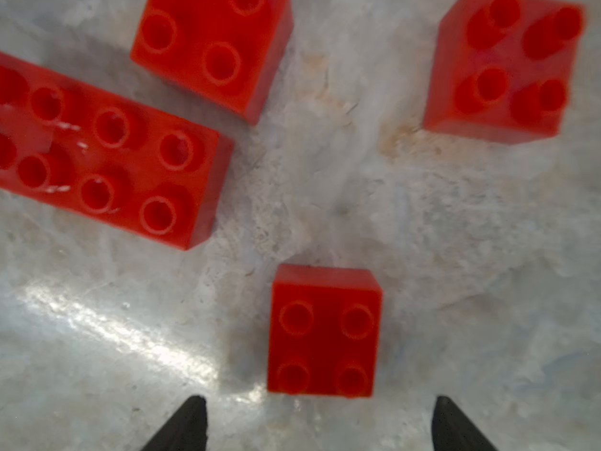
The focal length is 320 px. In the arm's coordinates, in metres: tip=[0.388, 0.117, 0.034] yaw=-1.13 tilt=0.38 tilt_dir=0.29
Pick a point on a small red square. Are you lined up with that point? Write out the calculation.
Small red square: at (324, 330)
Spot straight below the gripper: (324, 375)
Offset right in the image: about -0.002 m
Offset up in the image: about 0.024 m
Image right, in the arm's axes = (cos(yaw), sin(yaw)) = (cos(-1.13), sin(-1.13)) = (0.427, -0.904)
Image up, in the arm's axes = (-sin(yaw), cos(yaw)) = (0.904, 0.427)
Move = offset right * image right + offset up * image up = -0.002 * (0.427, -0.904) + 0.024 * (0.904, 0.427) = (0.021, 0.012) m
Goal = tip + move = (0.388, 0.117) + (0.021, 0.012) = (0.409, 0.129) m
Distance to move = sqrt(0.021^2 + 0.012^2) = 0.024 m
Lined up (within 0.02 m)? 0.024 >= 0.02, so no
